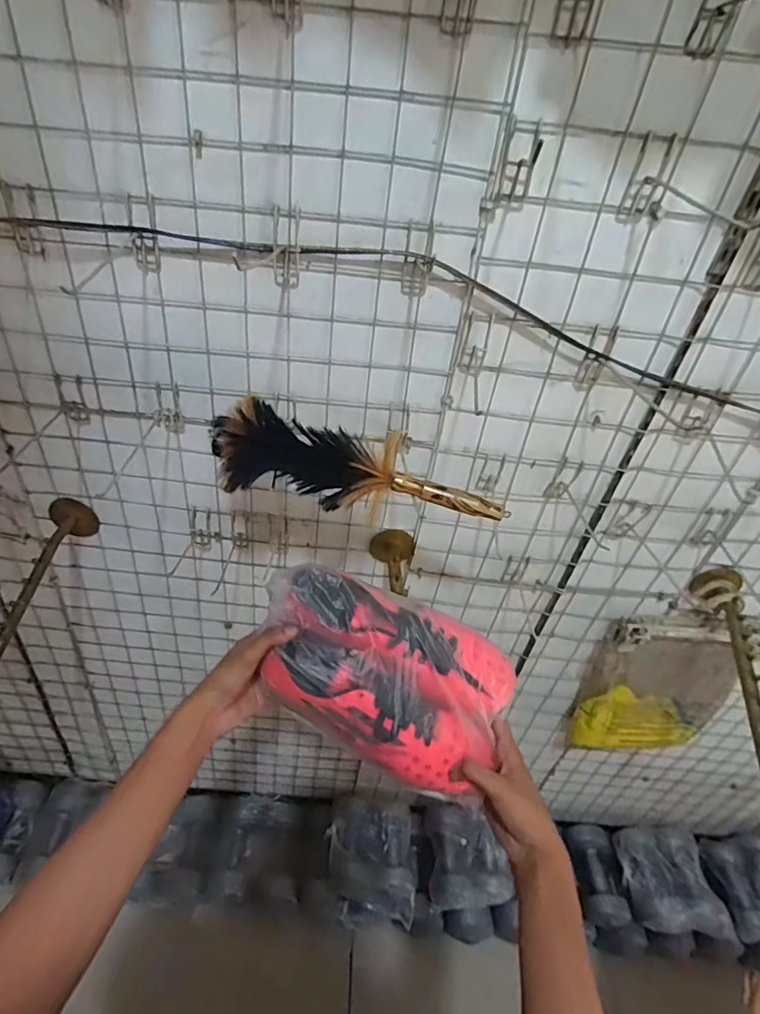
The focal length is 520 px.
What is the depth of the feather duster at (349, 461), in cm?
56.4
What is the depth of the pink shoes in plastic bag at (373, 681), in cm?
53.3
